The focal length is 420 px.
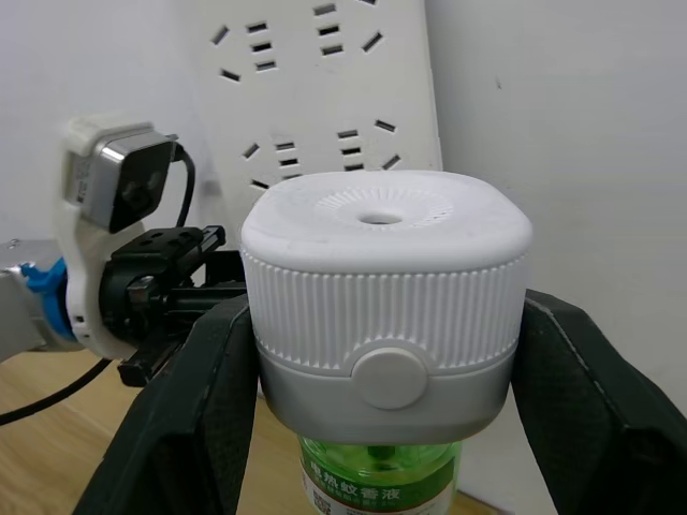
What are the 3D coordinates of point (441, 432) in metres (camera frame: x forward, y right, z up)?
(0.079, 0.019, -0.033)

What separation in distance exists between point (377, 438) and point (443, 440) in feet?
0.043

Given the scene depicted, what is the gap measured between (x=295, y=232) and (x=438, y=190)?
4.2cm

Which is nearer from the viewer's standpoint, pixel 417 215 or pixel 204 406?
pixel 204 406

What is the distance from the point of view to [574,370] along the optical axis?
66mm

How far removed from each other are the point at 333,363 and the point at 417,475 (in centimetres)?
3.9

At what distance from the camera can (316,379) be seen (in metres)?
0.075

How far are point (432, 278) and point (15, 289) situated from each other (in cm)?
19.7

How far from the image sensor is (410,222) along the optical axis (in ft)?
0.256

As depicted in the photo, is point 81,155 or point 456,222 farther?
point 81,155

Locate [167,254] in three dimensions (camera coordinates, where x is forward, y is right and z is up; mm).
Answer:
(176, -74, 1)

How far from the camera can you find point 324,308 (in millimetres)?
69

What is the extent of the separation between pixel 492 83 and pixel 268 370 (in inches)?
6.82

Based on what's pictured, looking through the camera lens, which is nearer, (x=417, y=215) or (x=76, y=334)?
(x=417, y=215)

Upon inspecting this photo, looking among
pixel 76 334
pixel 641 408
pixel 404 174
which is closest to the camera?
pixel 641 408

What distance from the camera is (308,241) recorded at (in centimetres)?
6.9

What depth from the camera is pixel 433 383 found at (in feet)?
0.241

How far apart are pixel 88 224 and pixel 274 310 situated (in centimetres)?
12.7

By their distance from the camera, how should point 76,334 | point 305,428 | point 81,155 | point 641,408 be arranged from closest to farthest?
1. point 641,408
2. point 305,428
3. point 81,155
4. point 76,334

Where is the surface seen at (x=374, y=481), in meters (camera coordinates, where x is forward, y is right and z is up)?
(0.091, 0.007, -0.049)

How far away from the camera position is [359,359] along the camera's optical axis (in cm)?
7.1

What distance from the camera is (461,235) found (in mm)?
70

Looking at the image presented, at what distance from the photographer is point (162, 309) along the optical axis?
0.573 ft
